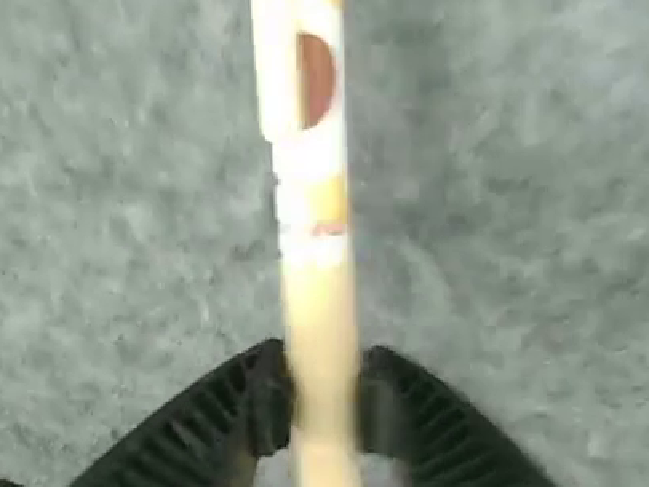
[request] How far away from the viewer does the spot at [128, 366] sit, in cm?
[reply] That's 16.6 cm.
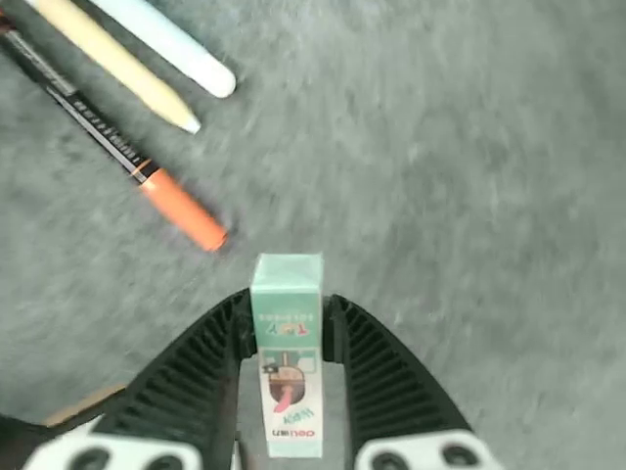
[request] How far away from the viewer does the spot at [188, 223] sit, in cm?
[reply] That's 18.9 cm.
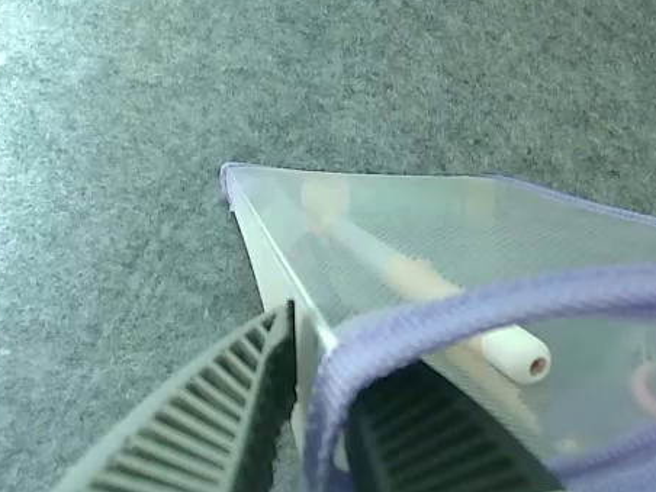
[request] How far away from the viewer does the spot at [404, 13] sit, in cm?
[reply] That's 34.3 cm.
